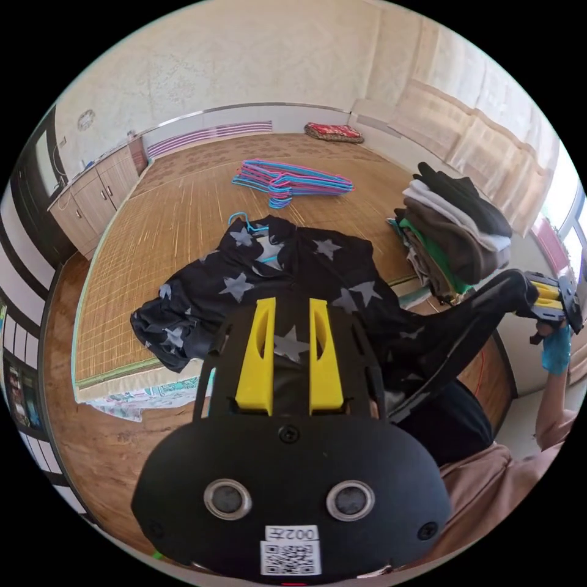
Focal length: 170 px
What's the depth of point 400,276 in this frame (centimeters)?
Roughly 56.1 cm.
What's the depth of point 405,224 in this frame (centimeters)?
Roughly 55.6 cm.
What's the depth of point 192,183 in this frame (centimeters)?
Roughly 83.6 cm.
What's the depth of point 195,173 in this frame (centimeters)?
Roughly 92.4 cm.
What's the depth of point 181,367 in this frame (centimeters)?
Roughly 34.6 cm.
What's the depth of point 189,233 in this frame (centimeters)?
Roughly 58.8 cm.
